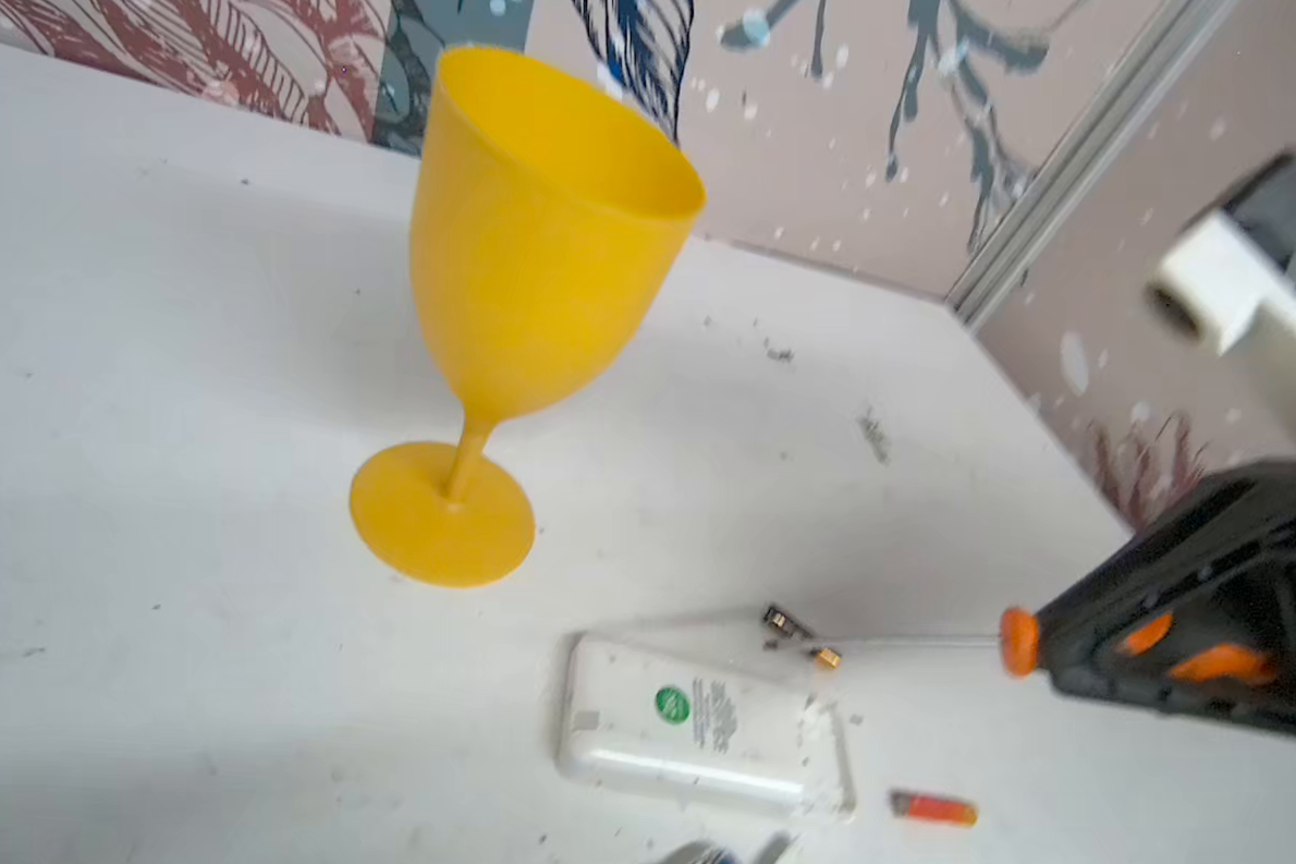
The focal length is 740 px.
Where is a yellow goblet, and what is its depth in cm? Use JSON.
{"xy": [559, 193], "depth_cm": 19.2}
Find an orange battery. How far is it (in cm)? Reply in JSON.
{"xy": [914, 806], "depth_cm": 33.1}
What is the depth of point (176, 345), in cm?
30.3
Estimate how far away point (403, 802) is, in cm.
23.6
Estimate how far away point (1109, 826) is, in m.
0.398
